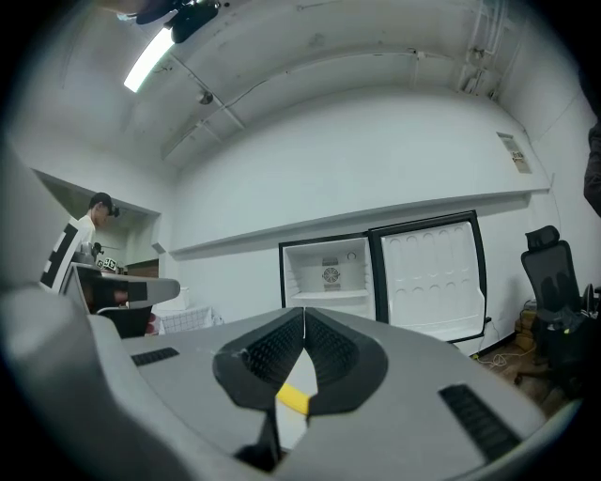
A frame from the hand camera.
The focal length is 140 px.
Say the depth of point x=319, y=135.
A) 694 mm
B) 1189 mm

B

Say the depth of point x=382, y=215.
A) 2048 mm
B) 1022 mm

B

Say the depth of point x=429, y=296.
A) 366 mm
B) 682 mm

A

